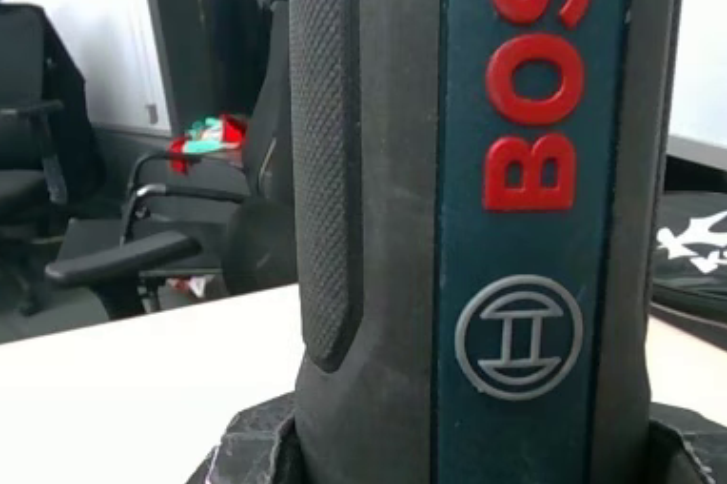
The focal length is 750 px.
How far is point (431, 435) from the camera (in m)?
0.07
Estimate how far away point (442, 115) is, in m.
0.06
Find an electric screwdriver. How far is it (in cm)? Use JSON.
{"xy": [482, 25], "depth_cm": 6.0}
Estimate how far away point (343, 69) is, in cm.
6.3
